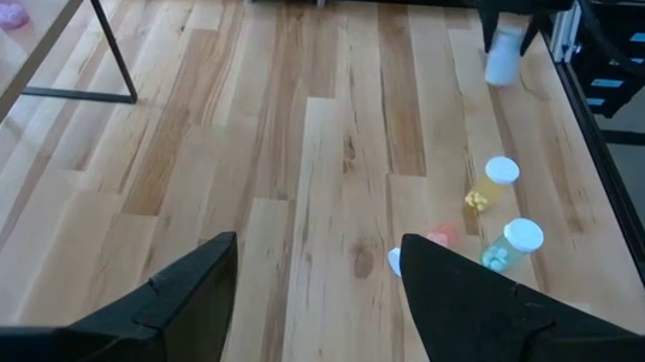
Q: How long is the white bottle located at 503,57 from one end to the other?
(A) 4 cm (B) 7 cm
A: (B) 7 cm
Q: I need to know which of the white bottle located at 503,57 and the white cap located at 522,231 is farther from the camera.
(A) the white bottle (B) the white cap
A: (A) the white bottle
Q: check: width of the white bottle located at 503,57 < 6 cm?
(A) Yes (B) No
A: (A) Yes
